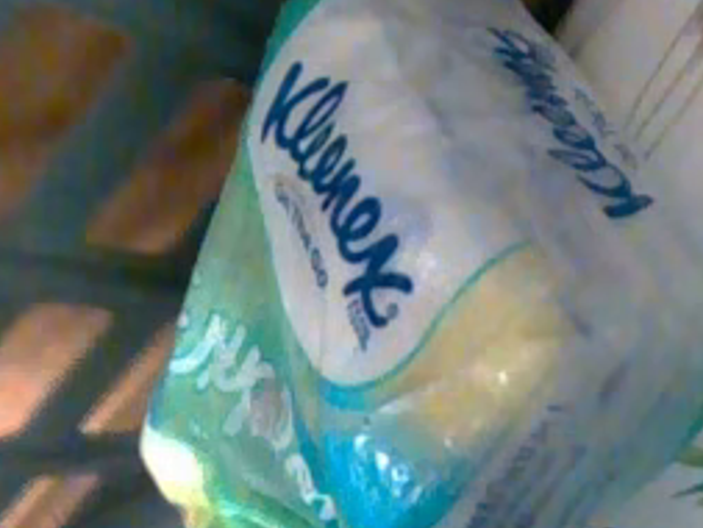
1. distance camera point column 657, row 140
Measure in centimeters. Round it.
Close to 8 centimeters.
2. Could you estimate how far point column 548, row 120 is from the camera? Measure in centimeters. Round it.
The camera is 8 centimeters from point column 548, row 120.
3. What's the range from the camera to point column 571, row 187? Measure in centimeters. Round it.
It's 8 centimeters away.
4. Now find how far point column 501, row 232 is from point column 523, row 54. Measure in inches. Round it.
Roughly 1 inch.
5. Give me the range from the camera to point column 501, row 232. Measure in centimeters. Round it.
Roughly 7 centimeters from the viewpoint.
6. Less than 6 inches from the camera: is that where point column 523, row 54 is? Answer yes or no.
Yes
